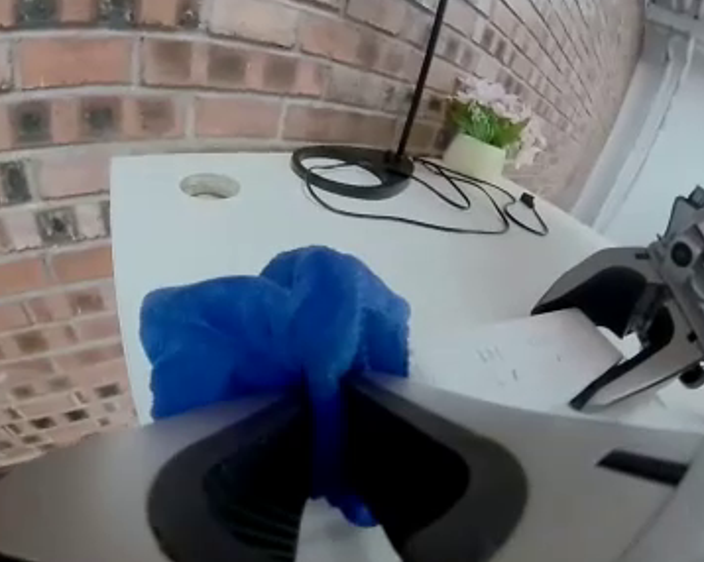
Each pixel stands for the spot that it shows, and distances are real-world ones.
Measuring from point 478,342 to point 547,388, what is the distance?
1.77 inches

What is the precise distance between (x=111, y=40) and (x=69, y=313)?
36.2 cm

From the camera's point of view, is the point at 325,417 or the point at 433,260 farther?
the point at 433,260

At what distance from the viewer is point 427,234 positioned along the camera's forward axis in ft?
1.006

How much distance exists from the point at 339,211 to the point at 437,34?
0.976 feet

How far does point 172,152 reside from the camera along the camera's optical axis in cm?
28.6

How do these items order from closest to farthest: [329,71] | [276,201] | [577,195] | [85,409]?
[276,201], [329,71], [85,409], [577,195]

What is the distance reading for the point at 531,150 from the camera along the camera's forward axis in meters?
0.527

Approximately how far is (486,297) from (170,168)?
13.12 inches

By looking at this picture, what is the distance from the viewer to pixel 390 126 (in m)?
0.481

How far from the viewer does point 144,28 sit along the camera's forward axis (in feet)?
0.591

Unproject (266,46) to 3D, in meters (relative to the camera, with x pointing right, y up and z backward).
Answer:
(-0.097, 0.272, -0.268)

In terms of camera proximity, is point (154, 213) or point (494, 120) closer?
point (154, 213)

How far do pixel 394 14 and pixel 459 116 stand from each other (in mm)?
261

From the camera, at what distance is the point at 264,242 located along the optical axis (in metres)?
0.216

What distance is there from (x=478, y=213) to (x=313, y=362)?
38.8 cm

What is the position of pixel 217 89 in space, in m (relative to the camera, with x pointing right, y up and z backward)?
(-0.152, 0.216, -0.270)

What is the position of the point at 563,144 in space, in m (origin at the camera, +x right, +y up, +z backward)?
(1.131, 0.672, -1.286)

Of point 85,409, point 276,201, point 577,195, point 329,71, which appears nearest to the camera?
point 276,201

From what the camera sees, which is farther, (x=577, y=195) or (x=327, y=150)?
(x=577, y=195)

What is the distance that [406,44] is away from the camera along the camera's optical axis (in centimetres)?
38.0

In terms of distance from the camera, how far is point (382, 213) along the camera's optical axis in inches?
12.43

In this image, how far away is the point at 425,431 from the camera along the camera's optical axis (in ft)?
0.231
